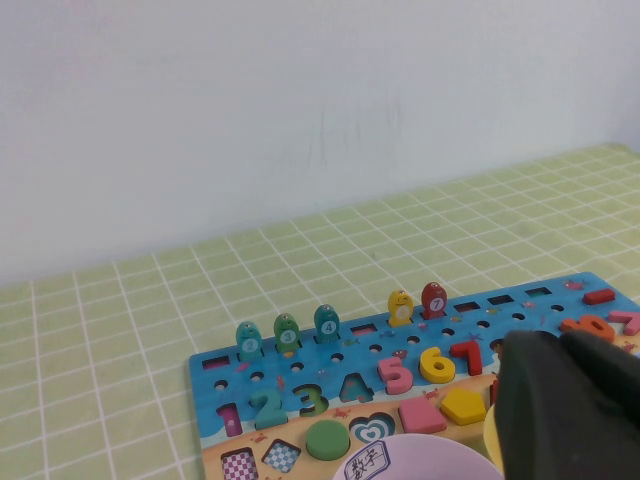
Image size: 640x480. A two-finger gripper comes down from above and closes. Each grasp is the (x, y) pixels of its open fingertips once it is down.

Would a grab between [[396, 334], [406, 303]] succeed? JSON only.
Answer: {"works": true}

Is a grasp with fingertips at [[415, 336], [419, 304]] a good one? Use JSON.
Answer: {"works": false, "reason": "blocked"}

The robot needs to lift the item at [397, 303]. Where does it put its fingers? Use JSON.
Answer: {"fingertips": [[379, 318], [421, 317]]}

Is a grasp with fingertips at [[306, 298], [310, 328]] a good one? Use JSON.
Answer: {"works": false, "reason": "misses"}

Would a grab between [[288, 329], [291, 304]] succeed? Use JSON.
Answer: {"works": false, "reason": "misses"}

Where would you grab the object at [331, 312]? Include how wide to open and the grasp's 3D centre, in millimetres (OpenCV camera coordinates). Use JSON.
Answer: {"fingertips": [[309, 338], [346, 332]], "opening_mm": 36, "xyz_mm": [6, 86, 592]}

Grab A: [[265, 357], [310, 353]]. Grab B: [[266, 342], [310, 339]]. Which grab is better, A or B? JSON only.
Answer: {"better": "B", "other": "misses"}

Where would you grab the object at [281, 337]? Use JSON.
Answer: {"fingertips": [[267, 346], [307, 337]]}

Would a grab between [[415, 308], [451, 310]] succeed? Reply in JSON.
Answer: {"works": true}

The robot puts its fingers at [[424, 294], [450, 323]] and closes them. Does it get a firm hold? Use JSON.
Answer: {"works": true}

